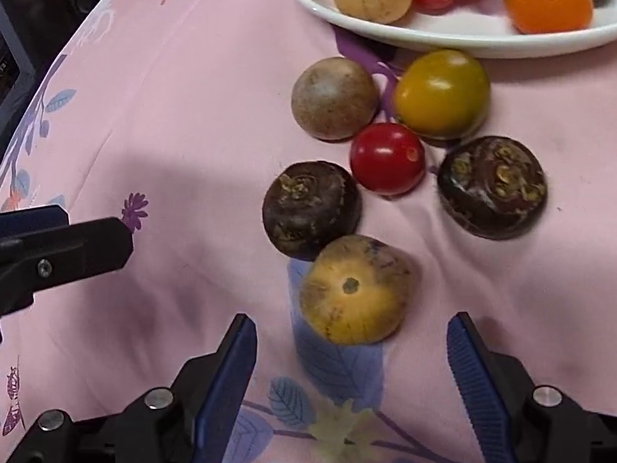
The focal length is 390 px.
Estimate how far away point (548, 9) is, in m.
0.14
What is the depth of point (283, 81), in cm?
21.5
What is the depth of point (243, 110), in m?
0.21
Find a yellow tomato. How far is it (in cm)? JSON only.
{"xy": [441, 95], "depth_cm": 14.3}
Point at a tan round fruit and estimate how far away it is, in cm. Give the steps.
Pixel: (334, 98)
Edge pixels: (304, 130), (365, 69)
Size in the image = sqrt((365 - 304)**2 + (130 - 69)**2) = 86 px
Real size ~ 4.0 cm
Distance from the camera = focal length * real size / size in the image = 390 * 4.0 / 86 = 18.1 cm
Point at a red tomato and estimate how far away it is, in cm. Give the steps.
Pixel: (388, 158)
Edge pixels: (349, 159), (425, 159)
Size in the image = 425 - 349 = 76 px
Real size ~ 3.0 cm
Distance from the camera = focal length * real size / size in the image = 390 * 3.0 / 76 = 15.4 cm
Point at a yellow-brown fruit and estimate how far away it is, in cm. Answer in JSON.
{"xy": [355, 289], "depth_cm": 13.1}
